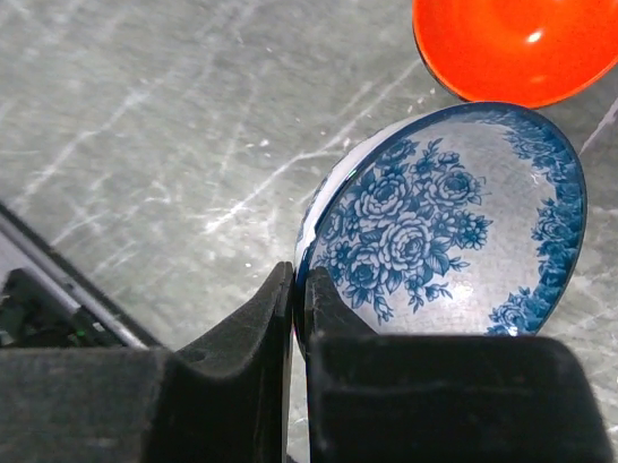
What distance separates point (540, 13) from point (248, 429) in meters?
0.270

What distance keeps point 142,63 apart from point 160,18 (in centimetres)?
4.1

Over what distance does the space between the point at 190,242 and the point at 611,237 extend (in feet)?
1.056

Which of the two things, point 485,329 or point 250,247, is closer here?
point 485,329

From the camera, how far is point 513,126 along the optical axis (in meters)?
0.146

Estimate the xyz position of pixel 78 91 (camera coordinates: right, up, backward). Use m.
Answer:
(-0.212, 0.129, -0.408)

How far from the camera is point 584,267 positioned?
0.970 feet

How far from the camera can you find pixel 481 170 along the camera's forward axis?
161 mm

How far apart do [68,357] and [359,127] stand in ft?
1.032

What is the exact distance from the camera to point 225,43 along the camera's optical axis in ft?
1.167

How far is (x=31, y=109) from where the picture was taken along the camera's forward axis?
0.429 meters

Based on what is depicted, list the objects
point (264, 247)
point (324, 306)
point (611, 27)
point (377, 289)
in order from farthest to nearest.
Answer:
point (264, 247)
point (611, 27)
point (377, 289)
point (324, 306)

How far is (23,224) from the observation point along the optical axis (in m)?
0.453

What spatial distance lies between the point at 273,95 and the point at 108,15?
174 mm

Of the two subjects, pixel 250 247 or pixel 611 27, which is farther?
pixel 250 247

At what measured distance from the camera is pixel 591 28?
0.712 ft

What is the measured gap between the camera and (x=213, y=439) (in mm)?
31

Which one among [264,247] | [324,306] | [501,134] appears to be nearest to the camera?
[324,306]

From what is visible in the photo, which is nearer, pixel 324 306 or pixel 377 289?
pixel 324 306

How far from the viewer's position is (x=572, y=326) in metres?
0.303

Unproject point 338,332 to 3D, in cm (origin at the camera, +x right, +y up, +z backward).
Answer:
(0.6, -2.0, -8.7)

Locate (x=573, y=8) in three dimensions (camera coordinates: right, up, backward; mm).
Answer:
(138, 117, -224)

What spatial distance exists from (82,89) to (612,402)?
0.497 metres
